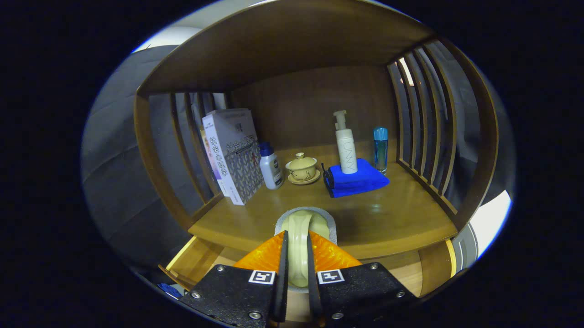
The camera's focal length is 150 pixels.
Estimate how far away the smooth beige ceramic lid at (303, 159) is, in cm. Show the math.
Physical size ~ 6.1 cm
Endpoints: (291, 161), (314, 159)
Size in pixels = sqrt((314 - 291)**2 + (161 - 159)**2) = 23 px
Depth = focal length * physical size / size in pixels = 150 * 6.1 / 23 = 39.8 cm
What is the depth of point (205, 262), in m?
0.242
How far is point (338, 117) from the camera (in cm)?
35.4
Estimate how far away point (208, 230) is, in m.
0.252
